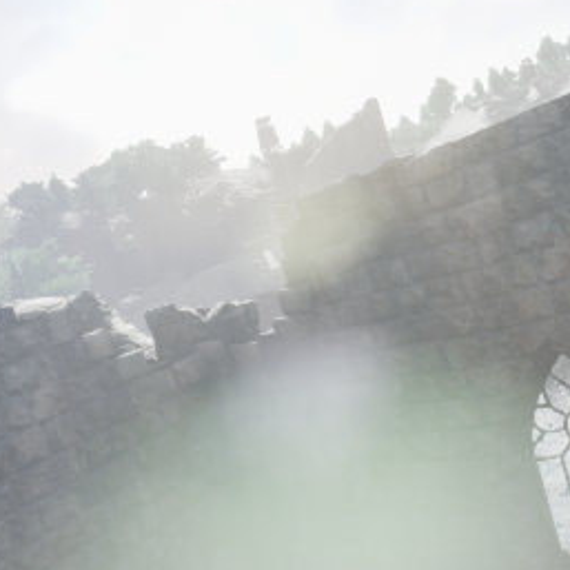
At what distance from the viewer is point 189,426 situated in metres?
11.0

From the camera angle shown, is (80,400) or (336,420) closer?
(80,400)

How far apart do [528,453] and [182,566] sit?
5210 millimetres

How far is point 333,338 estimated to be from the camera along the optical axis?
10.4 m

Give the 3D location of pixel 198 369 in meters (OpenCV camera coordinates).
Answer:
(-1.36, 1.37, 11.30)

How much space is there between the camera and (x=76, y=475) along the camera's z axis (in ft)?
30.4

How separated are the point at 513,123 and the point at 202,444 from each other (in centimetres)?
660

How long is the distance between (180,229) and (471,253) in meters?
70.4

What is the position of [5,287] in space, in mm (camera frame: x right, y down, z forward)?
(-24931, 366, 64356)

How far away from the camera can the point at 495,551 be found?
31.4 feet

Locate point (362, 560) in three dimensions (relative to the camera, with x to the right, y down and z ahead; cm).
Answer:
(121, 426, 1077)

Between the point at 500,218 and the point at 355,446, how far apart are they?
4.08m

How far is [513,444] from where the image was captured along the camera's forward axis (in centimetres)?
915

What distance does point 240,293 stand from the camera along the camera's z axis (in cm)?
7237

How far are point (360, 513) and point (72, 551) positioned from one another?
4.20m

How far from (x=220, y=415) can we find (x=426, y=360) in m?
3.71

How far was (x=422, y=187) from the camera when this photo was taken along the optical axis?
29.8 ft

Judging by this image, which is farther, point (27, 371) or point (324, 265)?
point (324, 265)

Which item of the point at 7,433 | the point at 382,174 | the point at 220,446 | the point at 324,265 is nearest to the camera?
the point at 7,433

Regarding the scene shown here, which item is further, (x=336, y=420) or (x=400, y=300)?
(x=336, y=420)

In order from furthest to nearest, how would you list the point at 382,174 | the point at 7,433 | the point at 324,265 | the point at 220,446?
the point at 220,446
the point at 324,265
the point at 382,174
the point at 7,433

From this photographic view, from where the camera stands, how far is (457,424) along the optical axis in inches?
375

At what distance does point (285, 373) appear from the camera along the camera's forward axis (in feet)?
36.1
